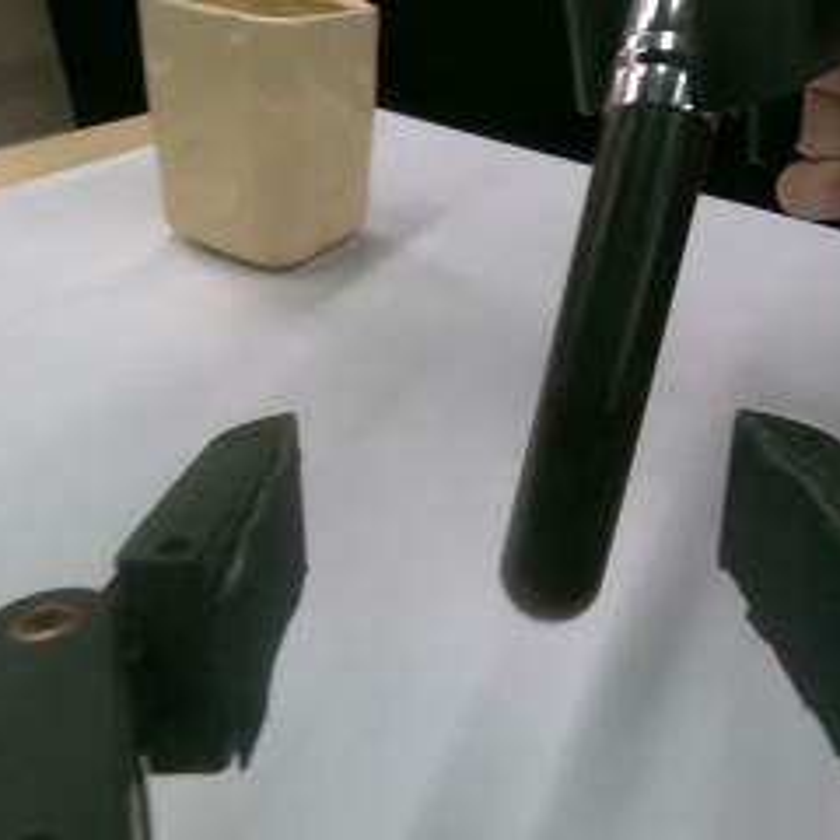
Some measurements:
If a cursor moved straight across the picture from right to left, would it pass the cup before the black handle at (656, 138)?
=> No
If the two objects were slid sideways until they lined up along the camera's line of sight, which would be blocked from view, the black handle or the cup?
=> The cup
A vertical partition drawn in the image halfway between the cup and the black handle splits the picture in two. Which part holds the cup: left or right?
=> Left
